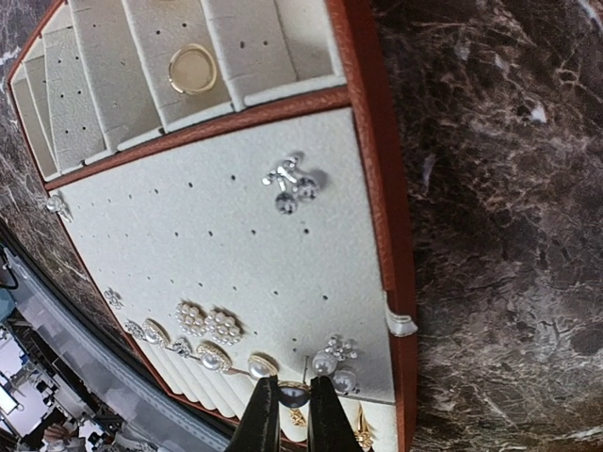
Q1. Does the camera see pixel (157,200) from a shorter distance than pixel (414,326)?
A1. no

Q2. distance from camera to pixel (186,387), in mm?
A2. 166 mm or so.

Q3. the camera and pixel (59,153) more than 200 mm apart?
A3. no

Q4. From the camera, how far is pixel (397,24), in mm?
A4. About 60 mm.

